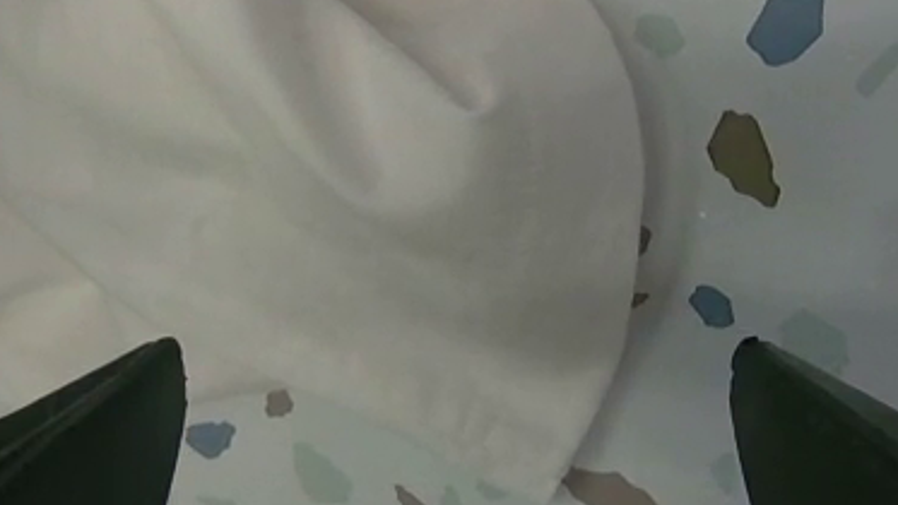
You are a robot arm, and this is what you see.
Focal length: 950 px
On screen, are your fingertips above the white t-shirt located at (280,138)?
no
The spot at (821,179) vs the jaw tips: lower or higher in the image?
higher
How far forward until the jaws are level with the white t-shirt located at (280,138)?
5 cm
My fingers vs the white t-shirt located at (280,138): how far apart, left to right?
left by 3 cm
